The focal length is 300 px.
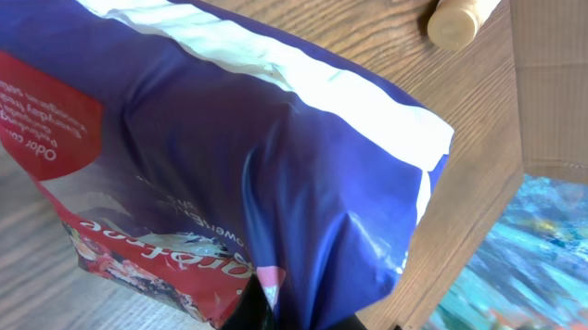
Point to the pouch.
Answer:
(230,184)

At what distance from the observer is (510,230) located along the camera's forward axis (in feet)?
2.231

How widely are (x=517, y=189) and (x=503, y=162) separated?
0.098m

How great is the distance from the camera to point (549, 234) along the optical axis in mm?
614

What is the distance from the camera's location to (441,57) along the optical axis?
36.7cm

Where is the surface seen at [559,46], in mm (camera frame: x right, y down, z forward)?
(391, -174, 441)

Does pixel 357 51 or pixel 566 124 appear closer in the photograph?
pixel 357 51

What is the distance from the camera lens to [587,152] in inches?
19.21

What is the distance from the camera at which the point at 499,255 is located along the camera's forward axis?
680mm

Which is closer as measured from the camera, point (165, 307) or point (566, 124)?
point (165, 307)

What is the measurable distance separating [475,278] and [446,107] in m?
0.514

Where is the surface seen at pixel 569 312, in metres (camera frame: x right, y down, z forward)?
(0.522, 0.280, 0.571)

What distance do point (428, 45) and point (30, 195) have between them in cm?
38.7

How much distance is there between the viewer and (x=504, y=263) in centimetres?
66.9

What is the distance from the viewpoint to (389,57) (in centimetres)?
31.4

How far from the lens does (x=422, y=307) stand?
41.5 cm

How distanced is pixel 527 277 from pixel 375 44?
2.095 ft

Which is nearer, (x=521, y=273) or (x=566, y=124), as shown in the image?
(x=566, y=124)
